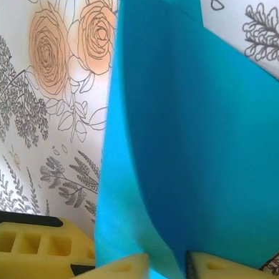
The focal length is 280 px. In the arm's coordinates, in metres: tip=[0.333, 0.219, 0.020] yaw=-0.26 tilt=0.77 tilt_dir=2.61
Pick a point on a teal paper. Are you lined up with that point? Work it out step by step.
Teal paper: pixel (220, 152)
Spot straight below the gripper: (169, 265)
Error right in the image ~ 0.016 m
Error up in the image ~ 0.041 m
Image right, in the arm's axes = (cos(yaw), sin(yaw)) = (cos(-0.26), sin(-0.26)) = (0.966, -0.257)
Image up, in the arm's axes = (-sin(yaw), cos(yaw)) = (0.257, 0.966)
Move = error right * image right + error up * image up = 0.016 * (0.966, -0.257) + 0.041 * (0.257, 0.966) = (0.026, 0.035) m
New position = tip + move = (0.333, 0.219) + (0.026, 0.035) = (0.359, 0.254) m
Length of the move = sqrt(0.026**2 + 0.035**2) = 0.044 m
Lined up (within 0.02 m)? 0.044 >= 0.02, so no
